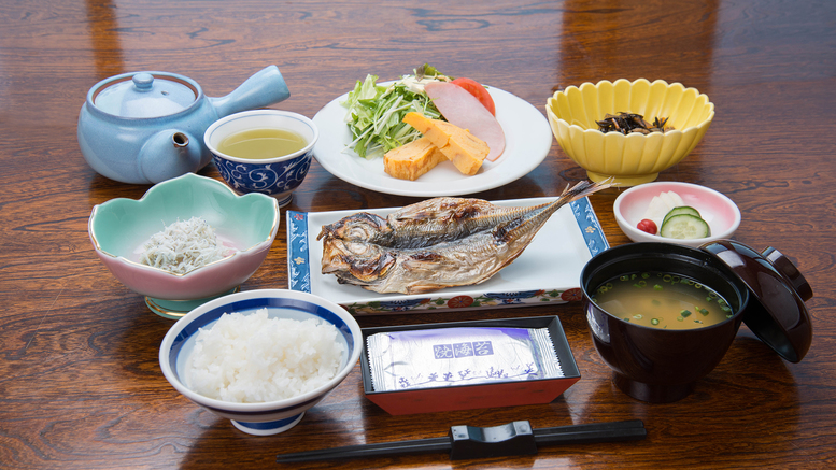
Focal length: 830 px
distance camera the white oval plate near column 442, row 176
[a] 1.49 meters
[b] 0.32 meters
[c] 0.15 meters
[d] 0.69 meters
[d]

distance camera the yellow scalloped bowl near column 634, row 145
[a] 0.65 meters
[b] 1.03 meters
[a]

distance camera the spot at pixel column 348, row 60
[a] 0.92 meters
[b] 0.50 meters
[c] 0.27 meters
[a]

